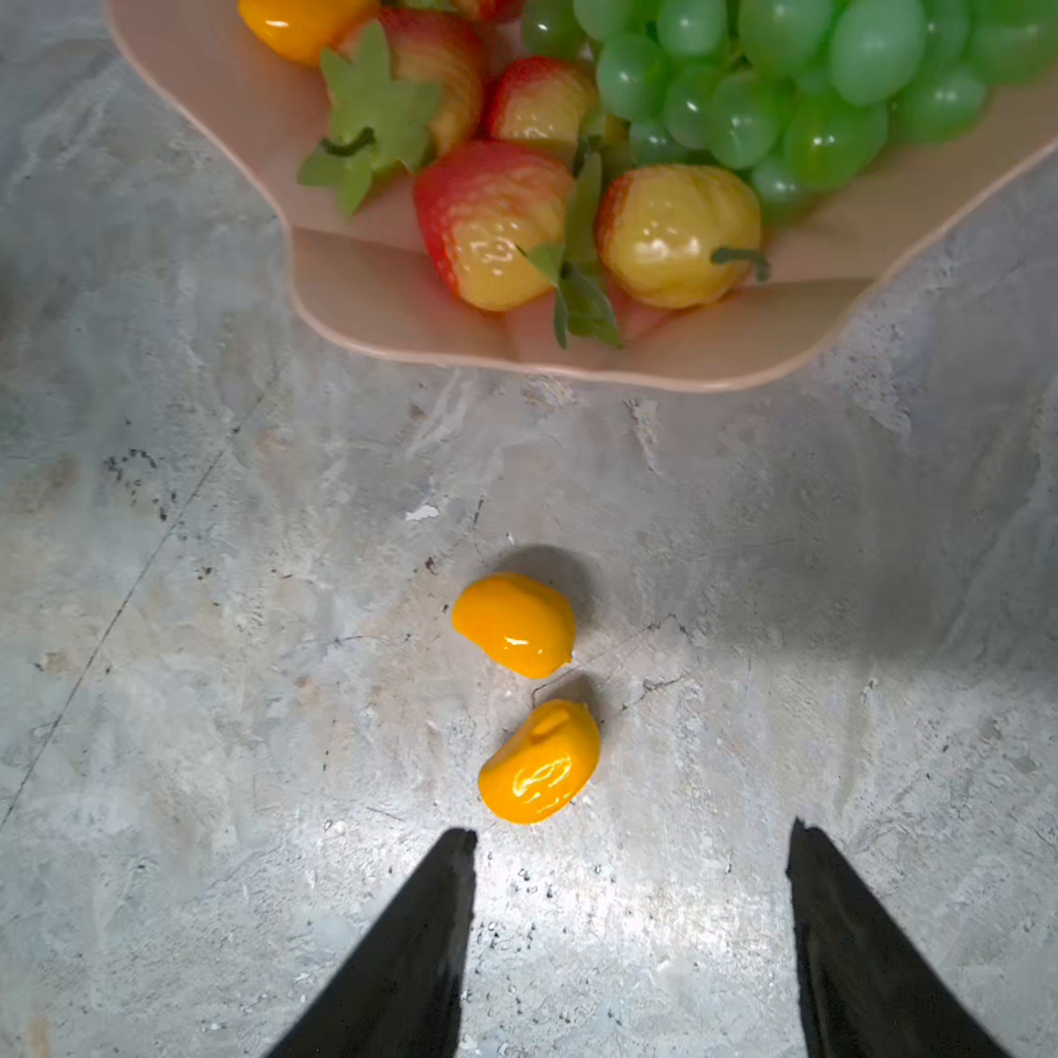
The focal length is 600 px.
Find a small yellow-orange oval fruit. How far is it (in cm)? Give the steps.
Pixel: (536, 773)
Endpoints: (512, 736), (576, 794)
Size in pixels = √((576 − 512)² + (794 − 736)²) = 86 px
Real size ≈ 2.5 cm
Distance from the camera = focal length × real size ÷ size in pixels = 600 × 2.5 ÷ 86 = 17.4 cm
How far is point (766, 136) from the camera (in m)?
0.14
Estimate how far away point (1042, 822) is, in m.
0.18
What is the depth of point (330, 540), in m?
0.21
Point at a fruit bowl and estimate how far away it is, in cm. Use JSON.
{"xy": [371, 295], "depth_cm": 15.0}
